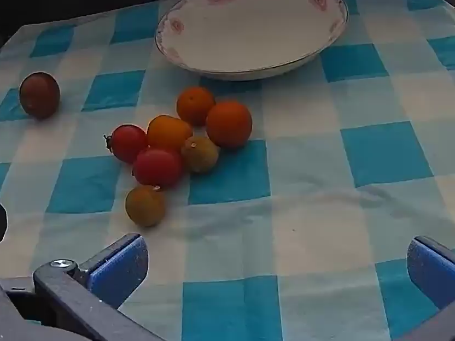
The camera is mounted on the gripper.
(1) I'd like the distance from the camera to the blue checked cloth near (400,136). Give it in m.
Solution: 0.283
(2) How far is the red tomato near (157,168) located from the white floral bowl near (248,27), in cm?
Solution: 19.2
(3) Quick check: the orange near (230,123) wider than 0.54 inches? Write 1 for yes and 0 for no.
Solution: 1
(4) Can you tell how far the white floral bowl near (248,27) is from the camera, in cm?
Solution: 38.7
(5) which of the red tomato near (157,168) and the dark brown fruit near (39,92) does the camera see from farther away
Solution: dark brown fruit
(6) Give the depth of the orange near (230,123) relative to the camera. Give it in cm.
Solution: 27.1
